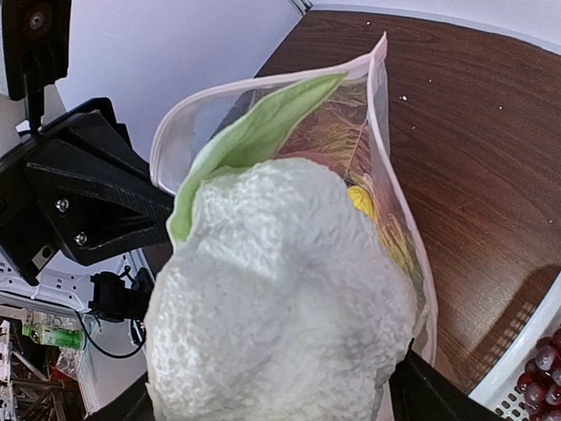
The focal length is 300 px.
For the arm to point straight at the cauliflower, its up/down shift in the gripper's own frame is 3.8 centimeters up.
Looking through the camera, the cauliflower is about 6.8 centimeters away.
